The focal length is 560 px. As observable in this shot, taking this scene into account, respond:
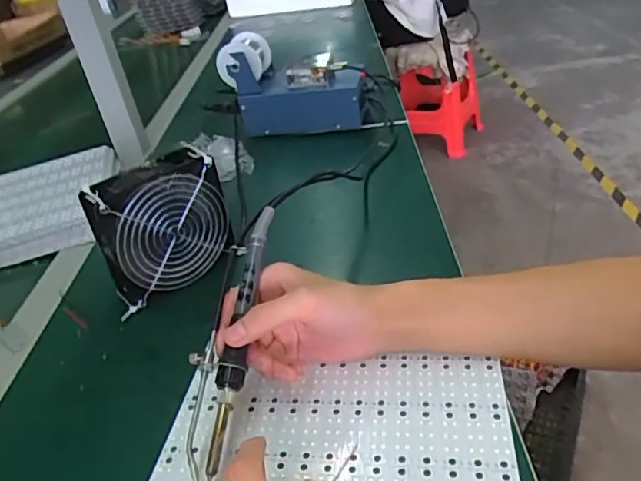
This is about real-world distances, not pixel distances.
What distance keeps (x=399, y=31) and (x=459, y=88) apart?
44.5cm

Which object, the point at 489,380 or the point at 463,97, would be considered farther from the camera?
the point at 463,97

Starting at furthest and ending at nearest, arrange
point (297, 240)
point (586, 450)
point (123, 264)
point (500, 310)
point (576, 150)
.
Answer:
point (576, 150), point (586, 450), point (297, 240), point (123, 264), point (500, 310)

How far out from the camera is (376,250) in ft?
2.19

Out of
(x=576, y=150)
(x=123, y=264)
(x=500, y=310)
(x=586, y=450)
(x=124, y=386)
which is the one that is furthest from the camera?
(x=576, y=150)

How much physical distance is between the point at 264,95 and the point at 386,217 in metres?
0.29

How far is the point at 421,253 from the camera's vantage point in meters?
0.69

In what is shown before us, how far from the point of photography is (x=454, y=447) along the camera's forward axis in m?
0.37

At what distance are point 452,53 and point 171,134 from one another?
175.6cm

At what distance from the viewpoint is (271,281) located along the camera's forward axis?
42.4 cm

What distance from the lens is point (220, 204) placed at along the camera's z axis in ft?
1.79

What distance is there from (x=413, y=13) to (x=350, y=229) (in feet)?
6.23

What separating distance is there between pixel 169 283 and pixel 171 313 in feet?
0.10

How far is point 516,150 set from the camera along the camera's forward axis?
2.40 meters

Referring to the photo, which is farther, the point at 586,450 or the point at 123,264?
the point at 586,450

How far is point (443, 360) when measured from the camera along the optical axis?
16.94 inches

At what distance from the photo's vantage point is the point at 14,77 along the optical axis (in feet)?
4.71

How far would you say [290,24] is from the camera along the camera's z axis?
1567mm

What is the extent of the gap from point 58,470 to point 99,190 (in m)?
0.23

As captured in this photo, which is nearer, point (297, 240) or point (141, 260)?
point (141, 260)

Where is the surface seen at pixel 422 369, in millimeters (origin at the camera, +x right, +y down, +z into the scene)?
(78, 99, 426)

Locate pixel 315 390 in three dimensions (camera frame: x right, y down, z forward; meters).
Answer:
(-0.004, 0.113, 0.421)

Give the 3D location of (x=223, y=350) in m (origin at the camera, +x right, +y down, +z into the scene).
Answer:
(-0.067, 0.076, 0.383)
